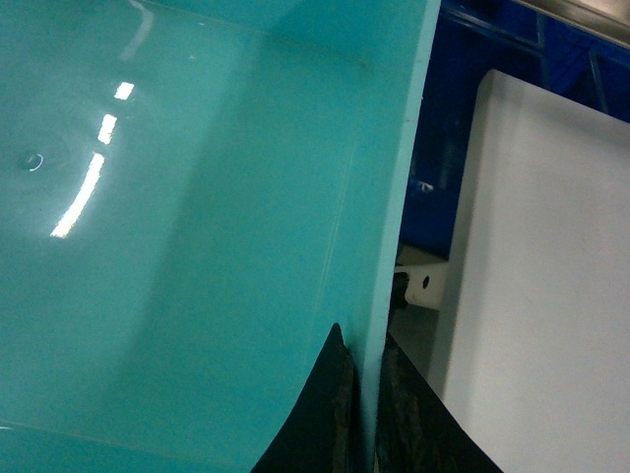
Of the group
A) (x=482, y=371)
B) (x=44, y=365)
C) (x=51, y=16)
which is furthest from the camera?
(x=482, y=371)

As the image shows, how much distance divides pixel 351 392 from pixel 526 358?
0.246 m

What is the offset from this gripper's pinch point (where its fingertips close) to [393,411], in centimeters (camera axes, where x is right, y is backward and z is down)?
(0.4, 2.6, 0.9)

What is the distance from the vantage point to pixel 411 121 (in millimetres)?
92

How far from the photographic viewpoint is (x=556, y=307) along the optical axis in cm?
29.5

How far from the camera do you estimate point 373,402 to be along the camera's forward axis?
0.078m

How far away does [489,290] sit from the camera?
0.950 feet

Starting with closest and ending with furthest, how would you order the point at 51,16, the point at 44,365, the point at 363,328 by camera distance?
1. the point at 363,328
2. the point at 44,365
3. the point at 51,16

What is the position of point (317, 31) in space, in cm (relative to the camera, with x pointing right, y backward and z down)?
(-0.3, -20.8, -11.3)

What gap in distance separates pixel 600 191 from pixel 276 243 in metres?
0.311

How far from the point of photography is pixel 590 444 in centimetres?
26.3

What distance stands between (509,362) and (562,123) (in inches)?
9.18

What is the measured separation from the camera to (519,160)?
0.339m

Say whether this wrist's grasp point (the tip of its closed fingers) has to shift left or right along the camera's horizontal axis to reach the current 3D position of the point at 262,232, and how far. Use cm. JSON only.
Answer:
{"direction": "left", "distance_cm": 3.7}

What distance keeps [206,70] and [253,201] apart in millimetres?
77

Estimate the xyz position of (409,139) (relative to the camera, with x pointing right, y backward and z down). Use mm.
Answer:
(21, -93, -25)

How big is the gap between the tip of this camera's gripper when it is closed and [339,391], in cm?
2.8

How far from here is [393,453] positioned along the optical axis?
0.076 metres

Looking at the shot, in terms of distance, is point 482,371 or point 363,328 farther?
point 482,371

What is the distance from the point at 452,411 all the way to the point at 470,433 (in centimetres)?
1.7

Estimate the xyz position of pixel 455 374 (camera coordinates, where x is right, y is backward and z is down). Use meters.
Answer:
(0.089, -0.263, 0.087)

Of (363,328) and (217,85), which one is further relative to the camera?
(217,85)

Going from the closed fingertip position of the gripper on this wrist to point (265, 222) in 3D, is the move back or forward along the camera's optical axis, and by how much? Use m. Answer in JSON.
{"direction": "forward", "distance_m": 0.088}

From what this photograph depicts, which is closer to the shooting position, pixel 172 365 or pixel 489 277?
pixel 172 365

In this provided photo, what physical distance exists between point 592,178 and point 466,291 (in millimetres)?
174

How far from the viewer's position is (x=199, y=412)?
0.164 metres

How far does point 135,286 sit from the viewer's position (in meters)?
0.174
